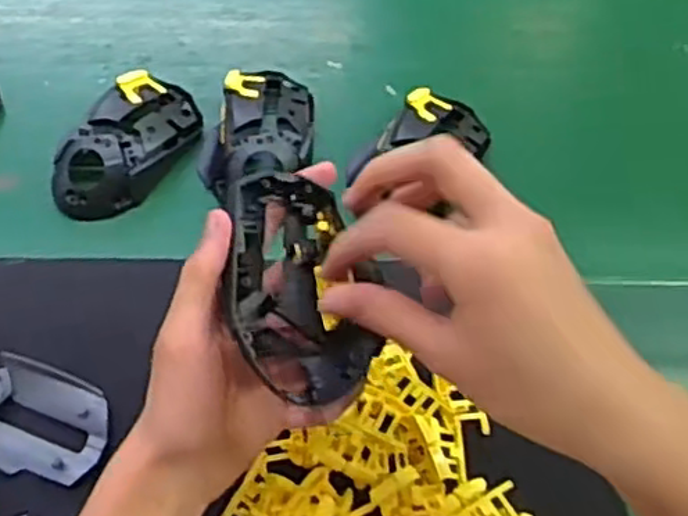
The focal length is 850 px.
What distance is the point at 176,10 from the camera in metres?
0.650

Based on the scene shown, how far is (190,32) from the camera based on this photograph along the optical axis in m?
0.639

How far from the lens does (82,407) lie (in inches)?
18.45

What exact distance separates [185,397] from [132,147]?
0.225 m

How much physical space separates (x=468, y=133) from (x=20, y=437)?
346mm

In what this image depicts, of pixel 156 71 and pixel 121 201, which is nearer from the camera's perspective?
pixel 121 201

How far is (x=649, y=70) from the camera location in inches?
56.61

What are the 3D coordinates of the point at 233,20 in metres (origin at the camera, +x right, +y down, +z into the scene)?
(-0.087, -0.185, 0.657)

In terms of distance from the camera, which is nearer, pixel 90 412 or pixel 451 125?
pixel 90 412

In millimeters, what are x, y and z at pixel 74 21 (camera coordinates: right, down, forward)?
(-201, -177, 616)

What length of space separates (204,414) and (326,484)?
106 millimetres

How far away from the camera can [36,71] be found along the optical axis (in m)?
0.594

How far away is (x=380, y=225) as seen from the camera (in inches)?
14.50

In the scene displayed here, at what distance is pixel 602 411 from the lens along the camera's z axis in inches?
14.02

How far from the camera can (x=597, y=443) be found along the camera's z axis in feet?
1.193

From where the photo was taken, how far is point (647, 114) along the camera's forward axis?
1479mm

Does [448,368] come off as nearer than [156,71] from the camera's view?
Yes

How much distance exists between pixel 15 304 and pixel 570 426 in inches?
13.80

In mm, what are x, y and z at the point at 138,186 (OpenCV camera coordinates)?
(-136, -47, 548)

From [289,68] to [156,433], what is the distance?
0.335 meters

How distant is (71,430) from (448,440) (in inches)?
8.37

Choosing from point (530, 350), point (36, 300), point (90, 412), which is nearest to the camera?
point (530, 350)

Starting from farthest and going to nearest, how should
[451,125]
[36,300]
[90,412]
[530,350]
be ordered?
[451,125], [36,300], [90,412], [530,350]
